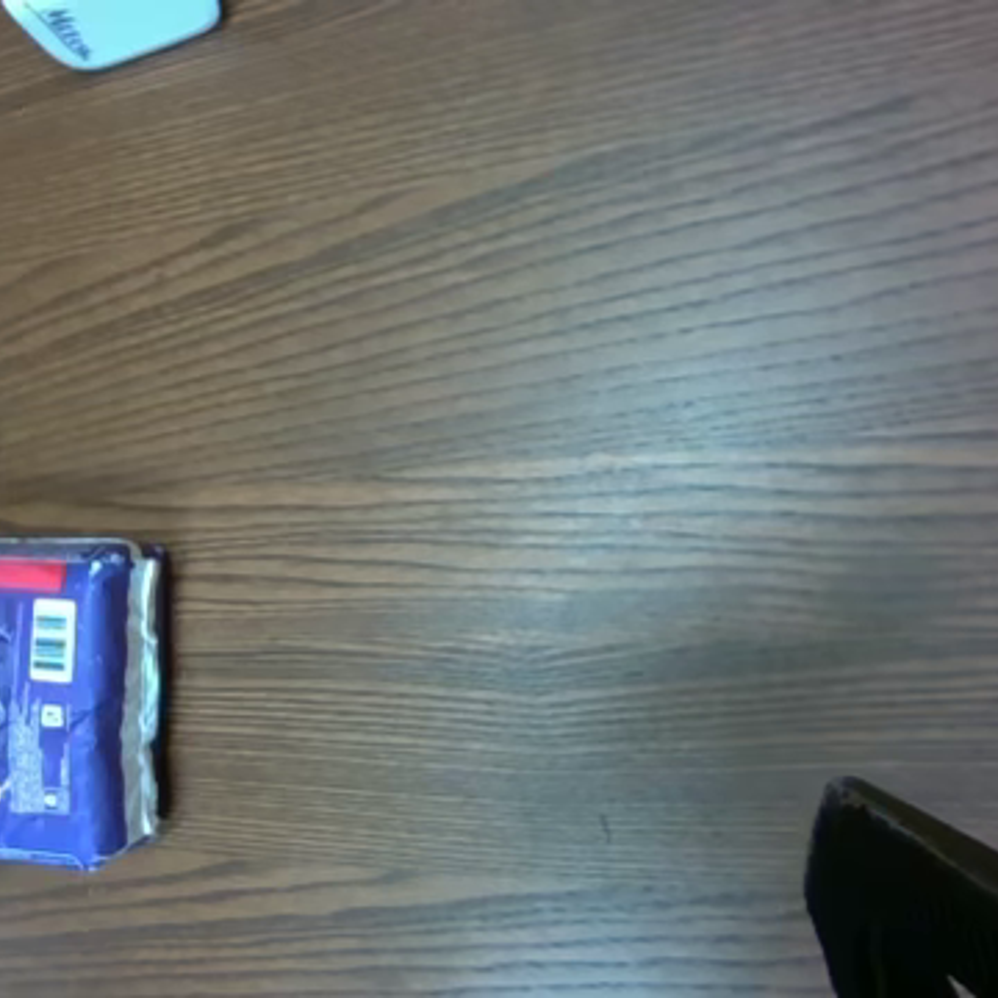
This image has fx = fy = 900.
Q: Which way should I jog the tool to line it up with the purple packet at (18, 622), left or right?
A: left
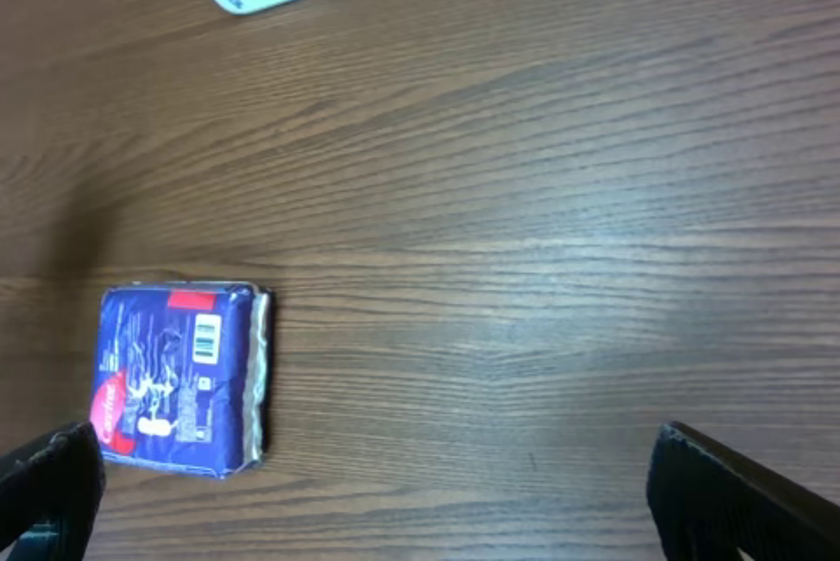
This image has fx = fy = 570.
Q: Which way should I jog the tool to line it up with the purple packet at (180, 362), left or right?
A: left
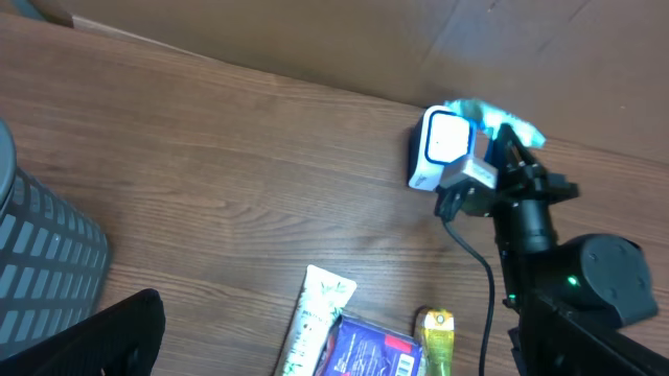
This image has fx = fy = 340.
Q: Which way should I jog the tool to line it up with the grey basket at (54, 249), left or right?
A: left
